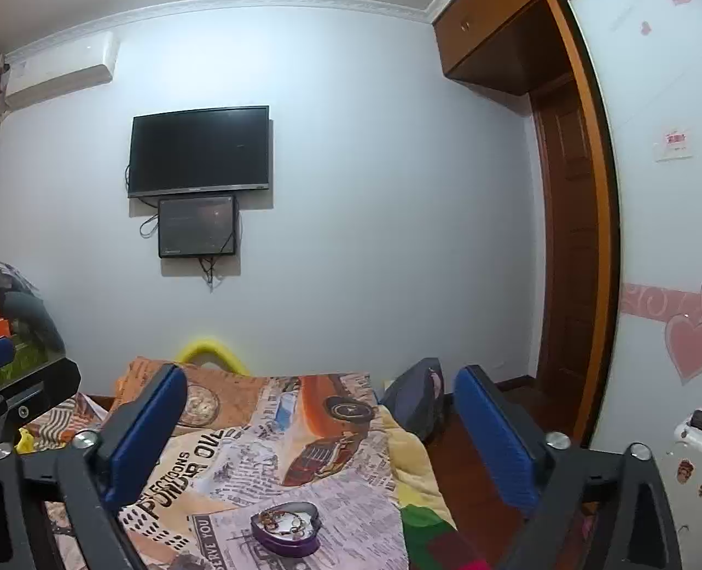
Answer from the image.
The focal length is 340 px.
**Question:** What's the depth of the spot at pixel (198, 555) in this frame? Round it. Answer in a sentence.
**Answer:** I'd say 31 cm.

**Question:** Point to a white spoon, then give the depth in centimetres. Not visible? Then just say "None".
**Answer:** None

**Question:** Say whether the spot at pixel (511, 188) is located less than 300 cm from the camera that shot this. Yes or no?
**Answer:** yes

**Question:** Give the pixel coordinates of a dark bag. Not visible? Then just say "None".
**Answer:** (415, 396)

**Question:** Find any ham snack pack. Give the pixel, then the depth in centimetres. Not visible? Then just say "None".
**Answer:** None

